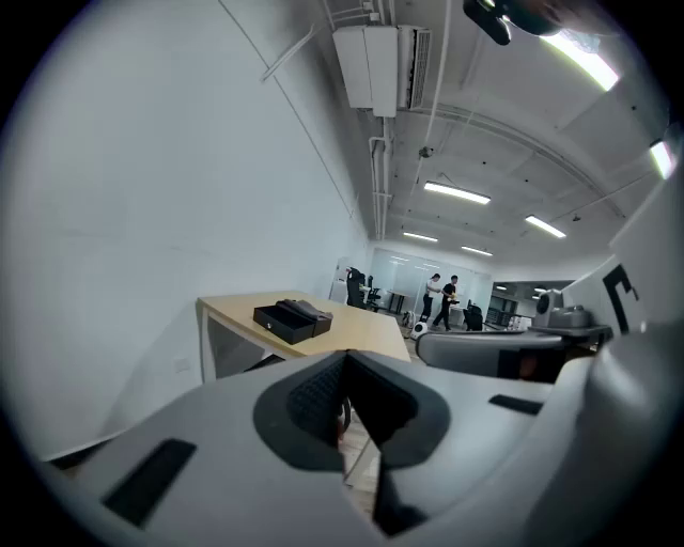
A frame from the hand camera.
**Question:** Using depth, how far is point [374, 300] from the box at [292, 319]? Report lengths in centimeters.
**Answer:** Estimated: 432.3 centimeters.

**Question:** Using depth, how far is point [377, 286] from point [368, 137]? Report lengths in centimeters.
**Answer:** Estimated: 386.4 centimeters.

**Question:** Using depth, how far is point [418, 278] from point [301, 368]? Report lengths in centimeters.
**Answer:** Estimated: 515.3 centimeters.

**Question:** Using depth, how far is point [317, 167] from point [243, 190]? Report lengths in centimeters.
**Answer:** Estimated: 96.7 centimeters.

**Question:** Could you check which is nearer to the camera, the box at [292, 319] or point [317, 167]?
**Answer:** Pretty sure it's the box at [292, 319].

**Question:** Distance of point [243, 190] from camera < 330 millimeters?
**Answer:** no

